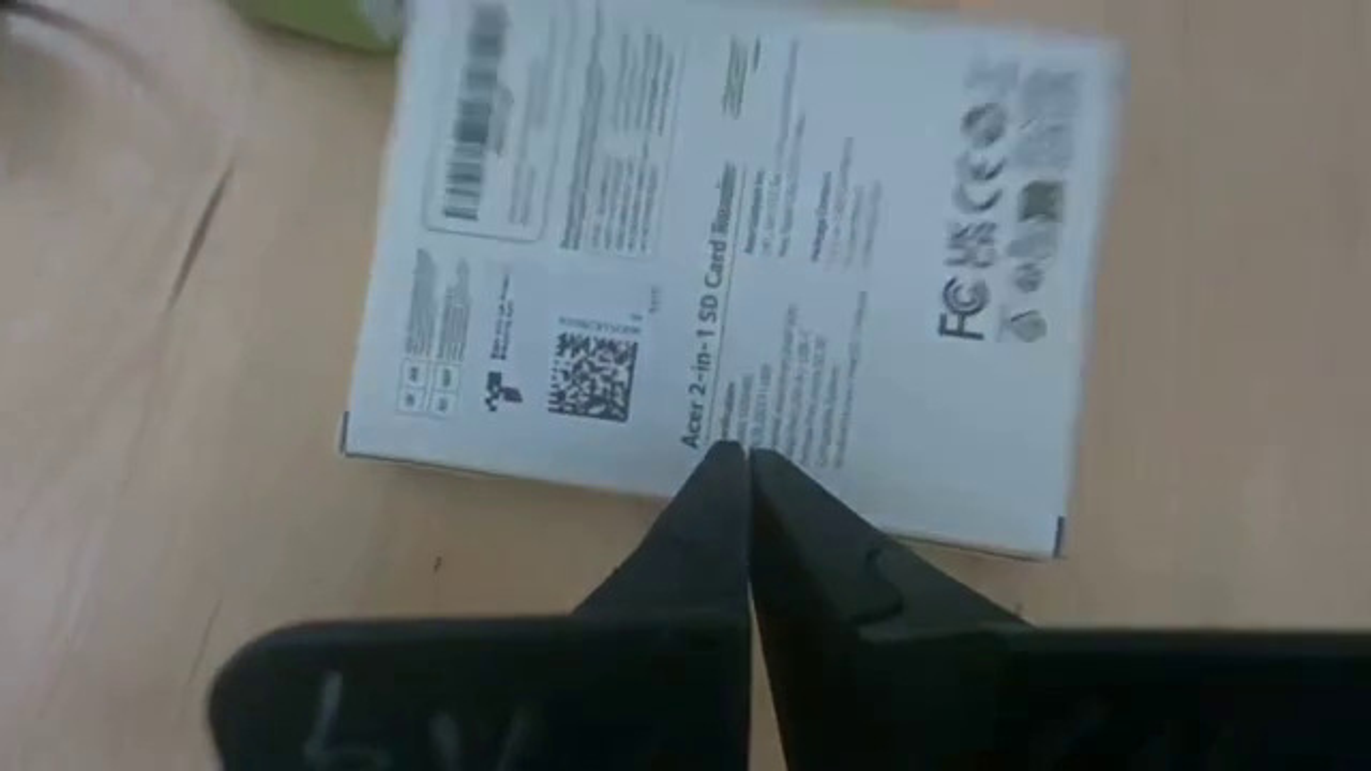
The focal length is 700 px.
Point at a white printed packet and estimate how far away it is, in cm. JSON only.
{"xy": [740, 213], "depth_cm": 11.2}
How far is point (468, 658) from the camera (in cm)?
3.5
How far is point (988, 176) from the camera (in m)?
0.110
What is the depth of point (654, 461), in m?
0.111
